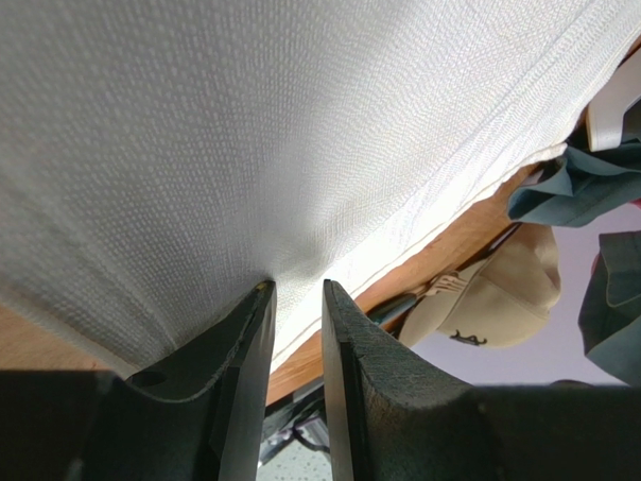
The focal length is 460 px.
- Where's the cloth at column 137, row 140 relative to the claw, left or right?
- I'd say left.
